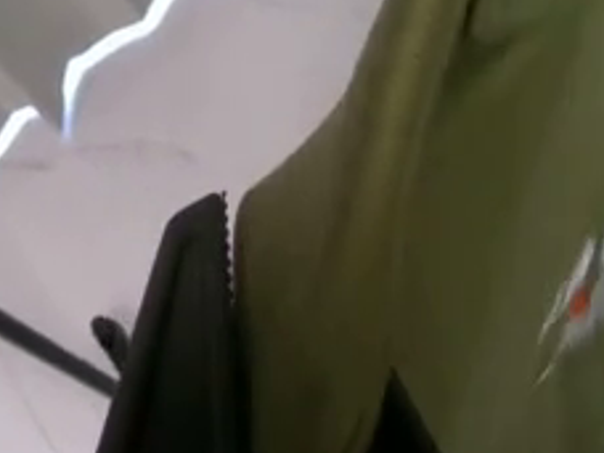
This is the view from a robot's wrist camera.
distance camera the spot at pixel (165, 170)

It's roughly 1.399 m from the lens.

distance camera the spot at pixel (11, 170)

It's roughly 1.492 m from the lens.

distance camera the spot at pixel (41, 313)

It's roughly 1.333 m from the lens.

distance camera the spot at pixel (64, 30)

It's roughly 1.477 m from the lens.

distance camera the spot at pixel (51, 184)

It's roughly 1.453 m from the lens.

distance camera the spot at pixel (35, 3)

It's roughly 1.408 m from the lens.

